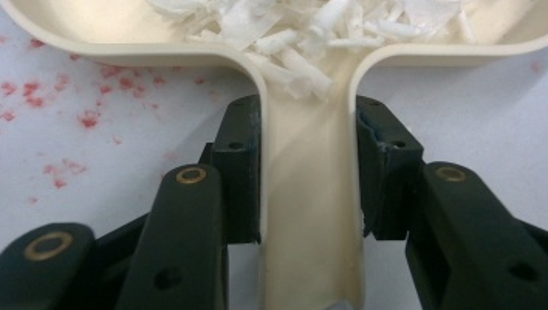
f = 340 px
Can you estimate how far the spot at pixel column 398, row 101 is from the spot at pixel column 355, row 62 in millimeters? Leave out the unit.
25
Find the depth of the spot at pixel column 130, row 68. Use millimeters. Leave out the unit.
110
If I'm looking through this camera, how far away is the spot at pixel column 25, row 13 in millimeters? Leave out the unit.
88
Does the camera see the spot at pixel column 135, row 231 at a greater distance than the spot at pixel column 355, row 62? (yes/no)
No
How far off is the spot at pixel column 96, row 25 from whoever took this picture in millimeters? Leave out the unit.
102
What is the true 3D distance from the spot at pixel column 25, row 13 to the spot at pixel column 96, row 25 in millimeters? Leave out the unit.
18
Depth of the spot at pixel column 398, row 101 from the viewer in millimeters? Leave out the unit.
110
